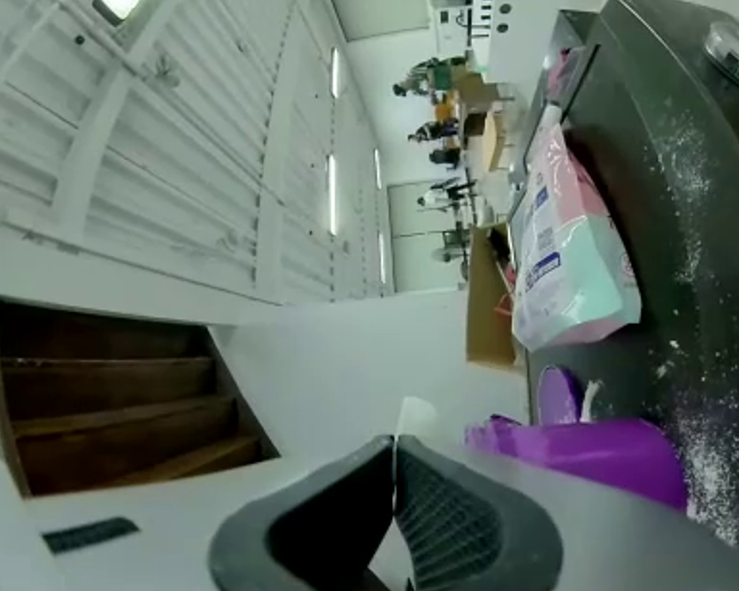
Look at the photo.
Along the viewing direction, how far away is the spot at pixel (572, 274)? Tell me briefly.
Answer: Maybe 0.22 m.
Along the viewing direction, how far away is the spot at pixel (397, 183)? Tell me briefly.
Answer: Maybe 5.36 m.
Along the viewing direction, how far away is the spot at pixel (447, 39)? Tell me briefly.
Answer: Maybe 3.99 m.
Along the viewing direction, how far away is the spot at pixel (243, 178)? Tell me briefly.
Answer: Maybe 2.44 m.
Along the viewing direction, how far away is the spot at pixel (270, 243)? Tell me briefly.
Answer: Maybe 2.67 m.
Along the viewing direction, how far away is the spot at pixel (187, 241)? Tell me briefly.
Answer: Maybe 1.81 m.
